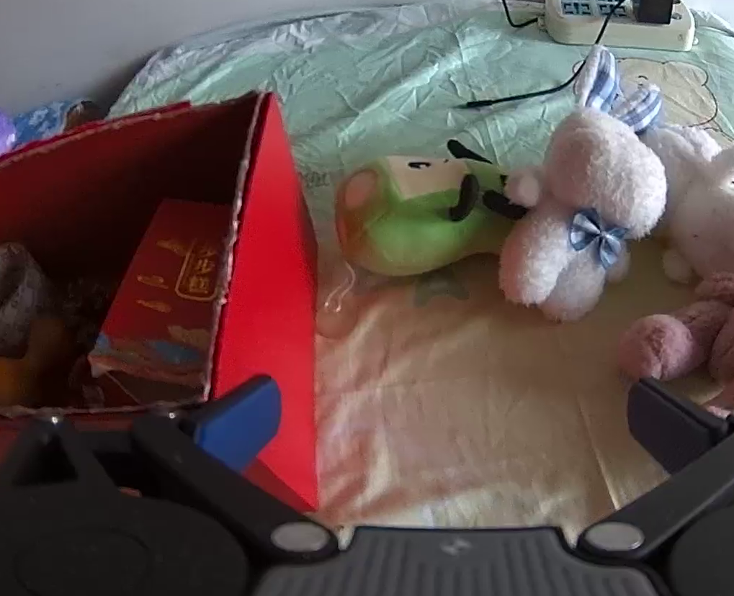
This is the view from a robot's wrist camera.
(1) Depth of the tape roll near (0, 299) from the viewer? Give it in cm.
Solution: 31.9 centimeters.
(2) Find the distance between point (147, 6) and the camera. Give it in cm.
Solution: 60.7 centimeters.
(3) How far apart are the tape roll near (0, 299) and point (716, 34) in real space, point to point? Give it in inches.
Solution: 29.6 inches.
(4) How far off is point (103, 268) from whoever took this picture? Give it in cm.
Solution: 36.8 centimeters.
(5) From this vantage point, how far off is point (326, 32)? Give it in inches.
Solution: 22.9 inches.
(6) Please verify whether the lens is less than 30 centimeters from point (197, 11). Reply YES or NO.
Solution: NO.
